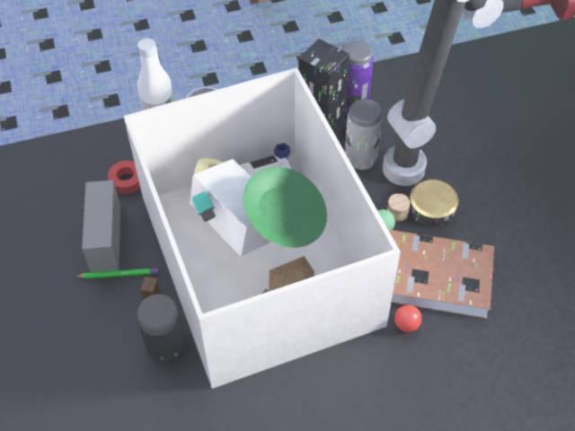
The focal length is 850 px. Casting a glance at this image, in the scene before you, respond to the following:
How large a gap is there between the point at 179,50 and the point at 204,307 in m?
1.542

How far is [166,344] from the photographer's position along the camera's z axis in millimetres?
1310

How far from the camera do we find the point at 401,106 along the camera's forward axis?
146.2 centimetres

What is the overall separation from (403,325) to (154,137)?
1.692 ft

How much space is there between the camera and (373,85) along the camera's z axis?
1.711 m

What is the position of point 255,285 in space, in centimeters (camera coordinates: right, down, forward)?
(-5.4, 11.9, 143.2)

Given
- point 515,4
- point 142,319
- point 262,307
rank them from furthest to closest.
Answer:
point 515,4, point 142,319, point 262,307

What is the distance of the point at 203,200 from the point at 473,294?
0.464m

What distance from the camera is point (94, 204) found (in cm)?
144.6

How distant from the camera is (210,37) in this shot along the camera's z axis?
2.807m

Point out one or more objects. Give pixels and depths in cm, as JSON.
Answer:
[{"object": "box", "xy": [327, 79], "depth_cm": 149.8}]

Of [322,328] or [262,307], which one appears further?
[322,328]

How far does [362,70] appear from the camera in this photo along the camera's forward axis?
1557mm

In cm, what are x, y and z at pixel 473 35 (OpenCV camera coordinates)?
(61.2, -59.5, 280.5)

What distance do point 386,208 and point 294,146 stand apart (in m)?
0.210

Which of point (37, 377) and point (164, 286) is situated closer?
point (37, 377)

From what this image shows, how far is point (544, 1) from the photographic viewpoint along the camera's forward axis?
141.8 cm

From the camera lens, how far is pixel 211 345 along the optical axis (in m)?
1.217
